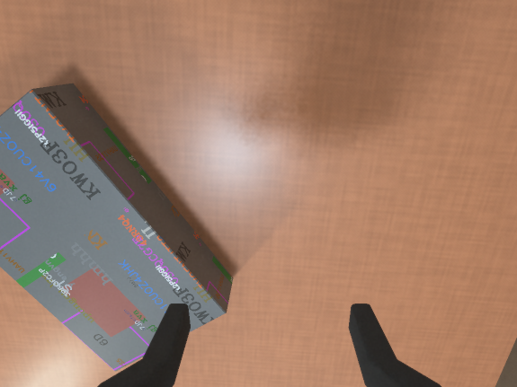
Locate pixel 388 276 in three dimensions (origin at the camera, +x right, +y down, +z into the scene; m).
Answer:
(0.115, 0.074, 0.305)

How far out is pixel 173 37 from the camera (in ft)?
0.801

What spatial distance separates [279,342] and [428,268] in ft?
0.512

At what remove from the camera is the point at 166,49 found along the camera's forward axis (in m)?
0.247

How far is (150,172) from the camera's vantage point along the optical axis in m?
0.281

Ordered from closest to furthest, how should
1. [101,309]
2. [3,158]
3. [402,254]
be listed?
[3,158]
[101,309]
[402,254]

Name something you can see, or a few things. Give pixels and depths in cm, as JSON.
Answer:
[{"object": "box", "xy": [90, 228], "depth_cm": 24.7}]

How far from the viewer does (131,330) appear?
0.279 meters

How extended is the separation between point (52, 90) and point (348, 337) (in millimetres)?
316

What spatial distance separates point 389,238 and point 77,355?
32.6cm

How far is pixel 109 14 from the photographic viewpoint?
0.241 metres

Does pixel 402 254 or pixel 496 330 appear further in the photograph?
pixel 496 330

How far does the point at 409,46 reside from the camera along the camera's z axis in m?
0.238

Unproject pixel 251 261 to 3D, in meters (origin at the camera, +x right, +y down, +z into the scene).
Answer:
(-0.006, 0.059, 0.306)

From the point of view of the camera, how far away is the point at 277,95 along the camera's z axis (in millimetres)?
254

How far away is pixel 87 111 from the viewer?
25.5cm

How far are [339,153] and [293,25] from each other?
0.096m

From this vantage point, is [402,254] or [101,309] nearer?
[101,309]
